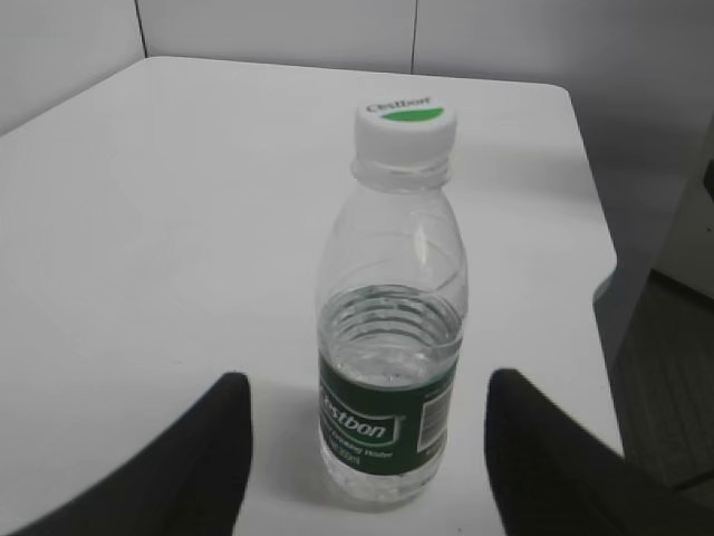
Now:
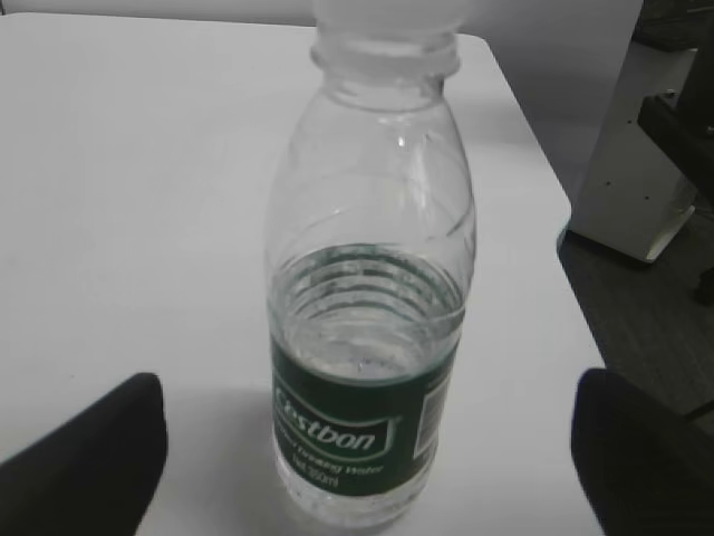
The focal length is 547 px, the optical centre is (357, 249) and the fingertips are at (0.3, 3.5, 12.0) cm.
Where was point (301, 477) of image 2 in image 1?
[335, 456]
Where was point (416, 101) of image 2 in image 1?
[421, 197]
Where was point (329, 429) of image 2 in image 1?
[353, 419]
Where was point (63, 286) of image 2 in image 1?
[175, 294]
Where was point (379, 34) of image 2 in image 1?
[393, 162]
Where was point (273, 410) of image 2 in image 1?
[319, 404]
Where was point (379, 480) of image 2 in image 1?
[390, 464]
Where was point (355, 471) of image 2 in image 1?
[371, 454]
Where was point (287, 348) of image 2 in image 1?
[329, 360]
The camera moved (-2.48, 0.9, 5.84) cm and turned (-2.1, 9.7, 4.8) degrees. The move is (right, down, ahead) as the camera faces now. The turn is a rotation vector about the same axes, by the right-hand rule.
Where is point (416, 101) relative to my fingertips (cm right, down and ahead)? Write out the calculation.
In image 1: (421, 197)
Lens distortion: small
Corrected for the turn = (421, 197) rotated by (2.1, -9.7, -4.8) degrees = (323, 176)
Shift in x = 323 − 416 = -93 px
Pixels from centre = 323 − 357 = -34 px
Depth = (focal length × move right − pixels from centre × move ahead) / shift = (547 × (-2.48) − (-34) × 5.84) / (-93) = (-1356.56 − (-198.56)) / (-93) = -1158 / (-93) = 12.5 cm
Right of the camera = (x − centre x) × depth / focal length = (416 − 357) × 12.5 / 547 = 1.3 cm
Down from the camera = (y − centre y) × depth / focal length = (101 − 249) × 12.5 / 547 = -3.4 cm
From the fingertips = (right, down, depth) − fingertips = (1.3, -3.4, 12.5) − (0.3, 3.5, 12.0) = (1.0, -6.9, 0.5) cm
Would closing now pinch that exact spot? no
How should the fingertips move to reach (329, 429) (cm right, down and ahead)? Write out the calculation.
In image 1: (353, 419)
Lens distortion: small
Corrected for the turn = (353, 419) rotated by (2.1, -9.7, -4.8) degrees = (274, 403)
Shift in x = 274 − 329 = -55 px
Pixels from centre = 274 − 357 = -83 px
Depth = (focal length × move right − pixels from centre × move ahead) / shift = (547 × (-2.48) − (-83) × 5.84) / (-55) = (-1356.56 − (-484.72)) / (-55) = -871.84 / (-55) = 15.9 cm
Right of the camera = (x − centre x) × depth / focal length = (329 − 357) × 15.9 / 547 = -0.8 cm
Down from the camera = (y − centre y) × depth / focal length = (429 − 249) × 15.9 / 547 = 5.2 cm
From the fingertips = (right, down, depth) − fingertips = (-0.8, 5.2, 15.9) − (0.3, 3.5, 12.0) = (-1.1, 1.7, 3.9) cm
Would closing now pinch that exact spot? no
